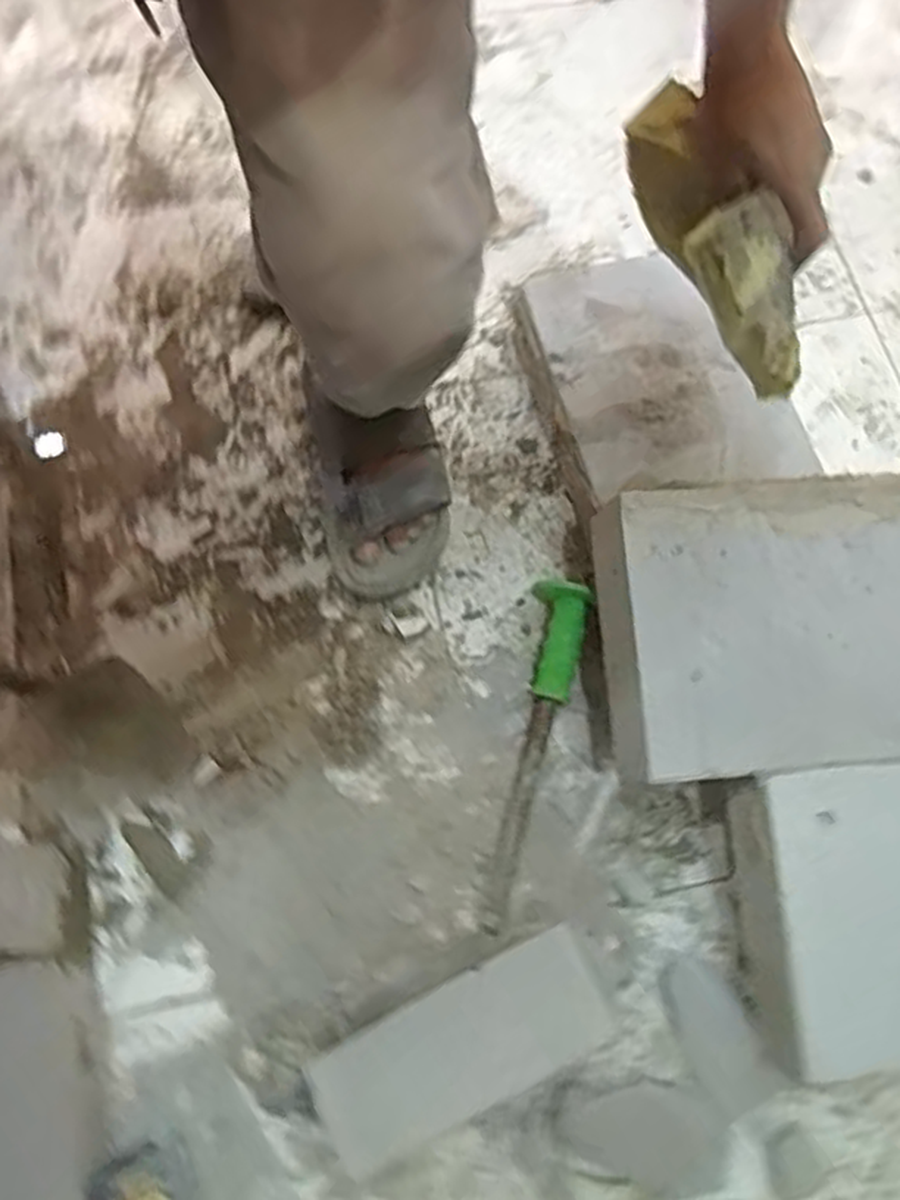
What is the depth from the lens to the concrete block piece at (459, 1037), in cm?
62.2
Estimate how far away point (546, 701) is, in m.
0.677
